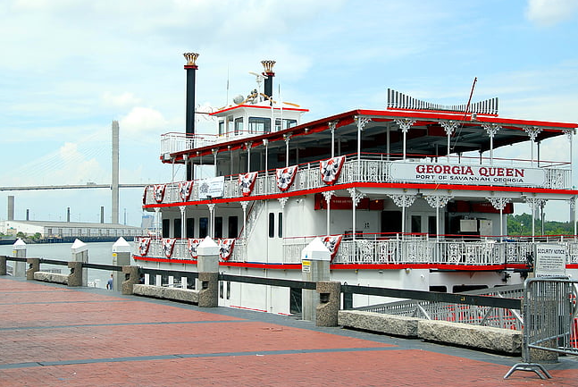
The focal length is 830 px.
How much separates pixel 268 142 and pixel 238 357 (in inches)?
853

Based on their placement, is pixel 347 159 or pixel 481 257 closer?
pixel 481 257

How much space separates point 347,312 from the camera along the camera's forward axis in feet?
47.4

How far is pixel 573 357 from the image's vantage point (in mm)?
11123

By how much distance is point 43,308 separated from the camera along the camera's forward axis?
1798 centimetres

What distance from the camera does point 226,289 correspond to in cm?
3164

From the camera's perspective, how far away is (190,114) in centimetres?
4598

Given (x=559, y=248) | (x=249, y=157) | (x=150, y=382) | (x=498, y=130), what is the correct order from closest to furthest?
(x=150, y=382)
(x=559, y=248)
(x=498, y=130)
(x=249, y=157)

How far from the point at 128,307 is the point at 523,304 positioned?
10.3m

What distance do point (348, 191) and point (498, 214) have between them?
7.67 m

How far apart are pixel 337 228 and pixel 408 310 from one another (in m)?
9.11

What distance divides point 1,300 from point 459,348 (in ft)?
41.2

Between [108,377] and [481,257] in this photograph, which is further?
[481,257]

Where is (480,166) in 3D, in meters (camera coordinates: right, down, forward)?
(5.97, -0.84, 25.92)

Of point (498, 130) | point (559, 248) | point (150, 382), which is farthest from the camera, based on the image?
point (498, 130)

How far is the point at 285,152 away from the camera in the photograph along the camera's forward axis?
3615 centimetres

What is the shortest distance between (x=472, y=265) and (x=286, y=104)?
1653 cm

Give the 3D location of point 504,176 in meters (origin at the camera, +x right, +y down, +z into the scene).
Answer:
(6.82, -0.54, 26.31)

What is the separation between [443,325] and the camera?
484 inches

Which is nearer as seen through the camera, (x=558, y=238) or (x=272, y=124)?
(x=558, y=238)

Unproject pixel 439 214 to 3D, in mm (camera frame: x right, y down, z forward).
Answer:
(5068, 719, 27893)

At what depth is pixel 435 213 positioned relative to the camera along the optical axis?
2782 cm

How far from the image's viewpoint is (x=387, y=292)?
13549mm
